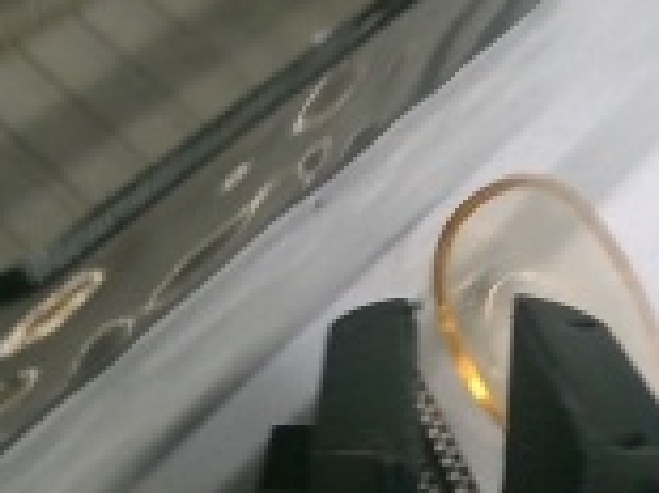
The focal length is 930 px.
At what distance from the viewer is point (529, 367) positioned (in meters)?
0.085

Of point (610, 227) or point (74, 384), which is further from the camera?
point (610, 227)

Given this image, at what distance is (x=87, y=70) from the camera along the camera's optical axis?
0.244 feet

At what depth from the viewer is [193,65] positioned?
87 millimetres

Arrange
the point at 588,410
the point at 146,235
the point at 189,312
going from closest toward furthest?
the point at 588,410
the point at 146,235
the point at 189,312

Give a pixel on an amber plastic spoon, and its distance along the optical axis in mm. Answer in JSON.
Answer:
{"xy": [554, 257], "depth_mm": 134}

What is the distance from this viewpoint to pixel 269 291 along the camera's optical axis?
0.415ft

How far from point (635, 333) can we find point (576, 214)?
20mm

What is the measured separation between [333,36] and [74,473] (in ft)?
0.198

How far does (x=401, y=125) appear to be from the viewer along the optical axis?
0.468ft

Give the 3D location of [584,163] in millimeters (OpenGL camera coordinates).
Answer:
(40, 13, -143)

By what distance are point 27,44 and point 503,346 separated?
6.8 centimetres

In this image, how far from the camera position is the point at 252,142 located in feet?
0.352

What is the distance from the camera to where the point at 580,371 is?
0.079 meters

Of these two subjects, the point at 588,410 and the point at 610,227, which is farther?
the point at 610,227

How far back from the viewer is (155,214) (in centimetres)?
10.0

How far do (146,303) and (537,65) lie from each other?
3.03 inches

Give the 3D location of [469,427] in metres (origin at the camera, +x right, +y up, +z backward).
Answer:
(0.016, -0.021, -0.103)
